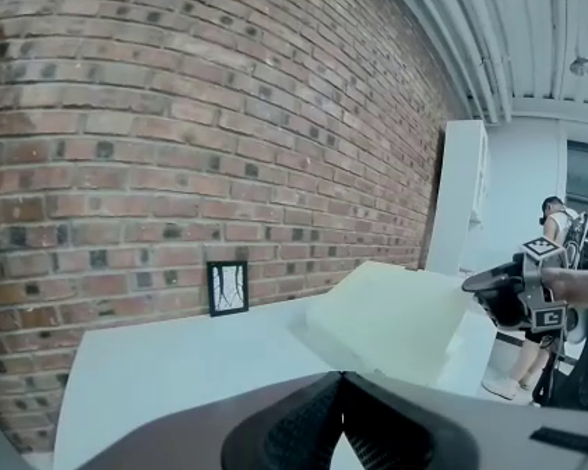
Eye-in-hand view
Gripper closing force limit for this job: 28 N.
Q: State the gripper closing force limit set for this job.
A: The gripper closing force limit is 28 N.
Q: Give me the depth of the point at [383, 321].
A: ~38.1 centimeters
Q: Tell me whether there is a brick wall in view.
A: Yes, there is a brick wall behind the table.
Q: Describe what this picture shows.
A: A white table stands against a brick wall with a small black-framed picture and a pale, open container on it, while a gripper with black-and-white markers reaches in from the right and a person stands in the background.
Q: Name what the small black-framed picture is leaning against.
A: The brick wall.
